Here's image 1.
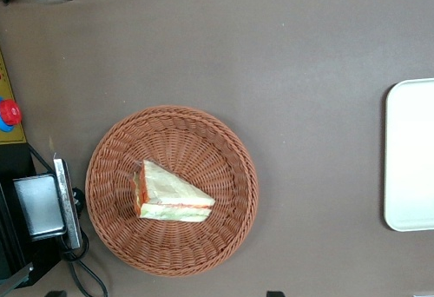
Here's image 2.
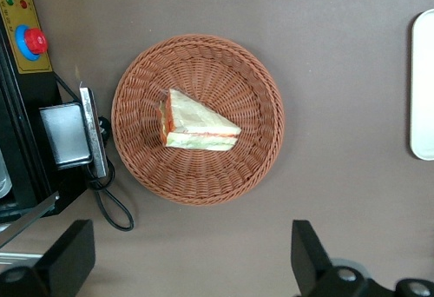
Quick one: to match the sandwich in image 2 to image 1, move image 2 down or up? Down
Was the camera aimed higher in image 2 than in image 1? No
